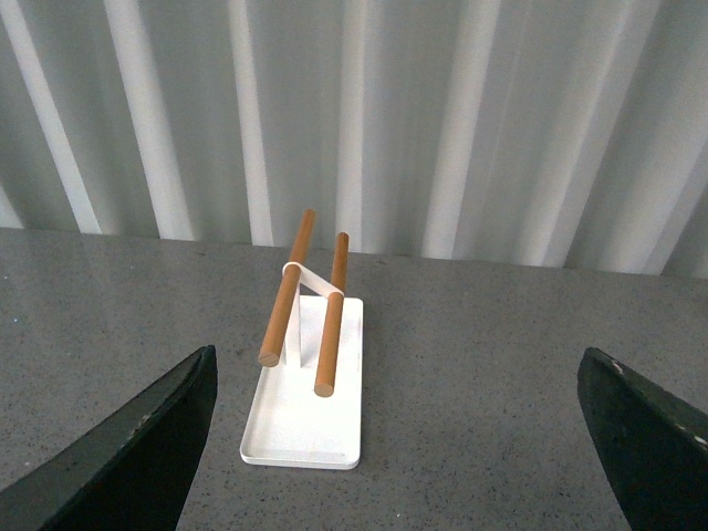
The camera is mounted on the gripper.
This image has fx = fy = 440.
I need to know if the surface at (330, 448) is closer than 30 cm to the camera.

No

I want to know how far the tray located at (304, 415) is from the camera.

43.2 cm

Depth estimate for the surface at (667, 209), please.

63.4 cm

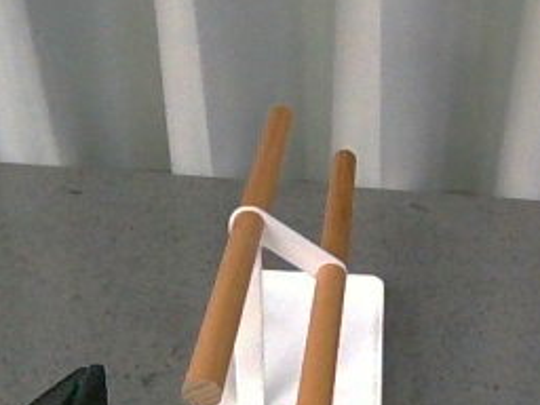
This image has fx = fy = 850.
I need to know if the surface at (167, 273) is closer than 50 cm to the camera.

No

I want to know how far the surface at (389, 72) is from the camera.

64.6 cm

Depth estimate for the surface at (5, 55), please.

70.1 cm

